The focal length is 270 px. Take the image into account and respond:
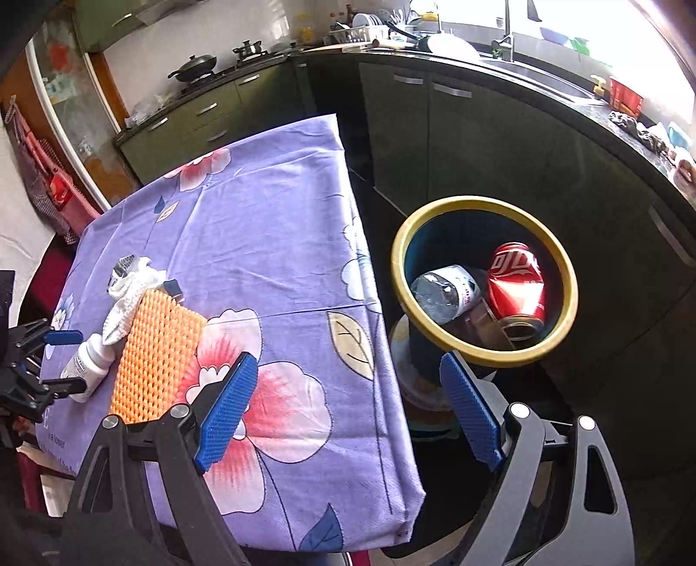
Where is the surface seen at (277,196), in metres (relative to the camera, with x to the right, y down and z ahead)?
(-0.085, -0.113, 0.315)

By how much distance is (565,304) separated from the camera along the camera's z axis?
0.746 ft

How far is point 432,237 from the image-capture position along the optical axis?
347 mm

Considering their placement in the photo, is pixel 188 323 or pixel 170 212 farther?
pixel 170 212

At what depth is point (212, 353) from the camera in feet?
0.674

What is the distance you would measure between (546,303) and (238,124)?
74.50 inches

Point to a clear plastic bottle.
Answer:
[443, 291]

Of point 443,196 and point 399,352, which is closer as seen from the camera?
point 399,352

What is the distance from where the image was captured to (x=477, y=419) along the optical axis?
0.074m

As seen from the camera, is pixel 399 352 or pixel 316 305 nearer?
pixel 316 305

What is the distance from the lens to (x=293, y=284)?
0.764ft

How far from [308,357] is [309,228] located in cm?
13.6

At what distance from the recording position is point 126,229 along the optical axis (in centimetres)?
37.5

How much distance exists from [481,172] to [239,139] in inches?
62.69

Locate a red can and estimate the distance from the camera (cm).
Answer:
(517,283), 26.9 cm

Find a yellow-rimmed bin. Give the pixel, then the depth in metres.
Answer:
(485, 353), 0.212 metres

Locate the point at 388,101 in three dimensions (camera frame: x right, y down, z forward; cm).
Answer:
(15.0, -66.1, 78.1)

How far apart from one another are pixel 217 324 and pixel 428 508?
802 millimetres

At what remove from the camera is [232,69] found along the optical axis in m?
1.269

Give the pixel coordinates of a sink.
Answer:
[535, 78]

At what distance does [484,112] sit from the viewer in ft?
1.561
